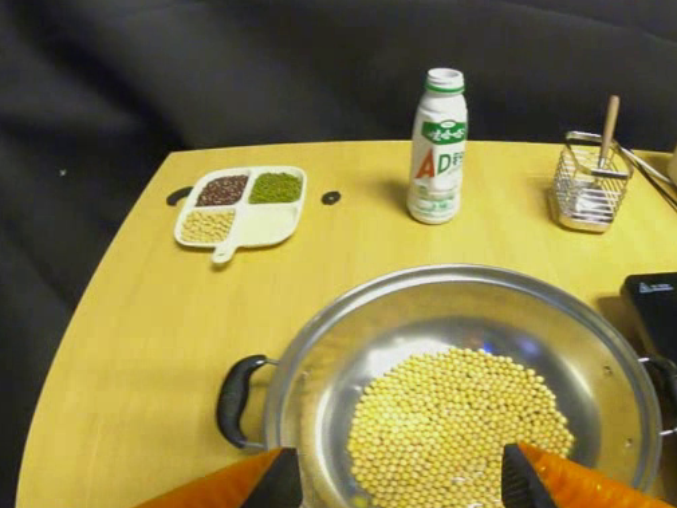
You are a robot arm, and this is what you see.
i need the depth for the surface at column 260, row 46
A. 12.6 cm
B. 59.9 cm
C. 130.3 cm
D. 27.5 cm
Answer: B.
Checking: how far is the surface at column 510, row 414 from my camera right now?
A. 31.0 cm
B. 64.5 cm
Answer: A.
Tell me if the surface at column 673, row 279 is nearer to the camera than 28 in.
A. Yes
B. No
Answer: A.
